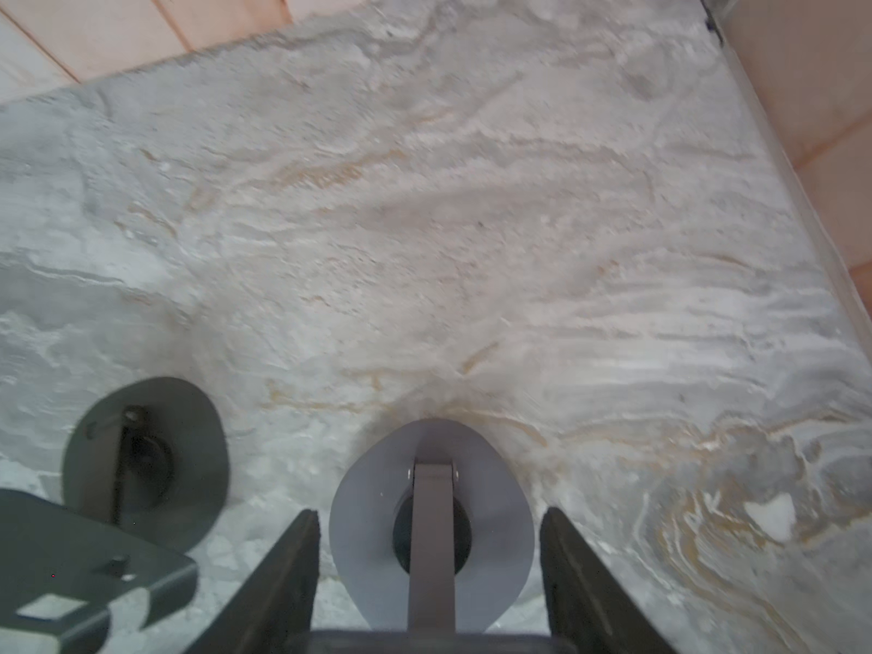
The left/right displacement of the empty grey stand located at (371, 510) relative to the tool tip is 2.3 cm to the left.
Depth-wise, along the approach, the empty grey stand located at (371, 510) lies in front of the fingers by 4.6 cm.
